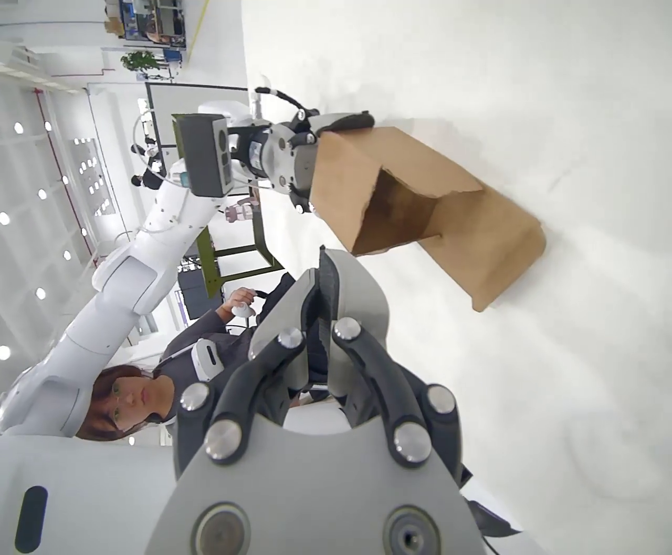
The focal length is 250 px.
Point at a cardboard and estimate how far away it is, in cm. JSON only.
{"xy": [493, 239], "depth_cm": 17.8}
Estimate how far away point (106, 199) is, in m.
5.336
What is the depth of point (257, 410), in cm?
6.7
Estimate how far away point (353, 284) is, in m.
0.097
